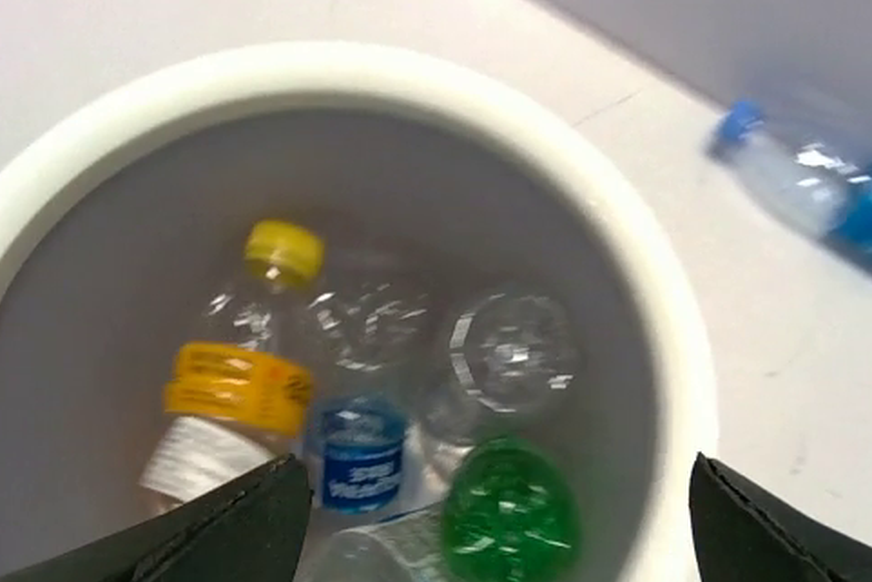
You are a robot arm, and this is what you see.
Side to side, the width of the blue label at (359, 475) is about 4.2 cm.
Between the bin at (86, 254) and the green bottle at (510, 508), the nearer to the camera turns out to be the bin.
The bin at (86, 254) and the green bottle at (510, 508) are 18.7 cm apart.
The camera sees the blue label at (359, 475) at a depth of 37.6 cm.
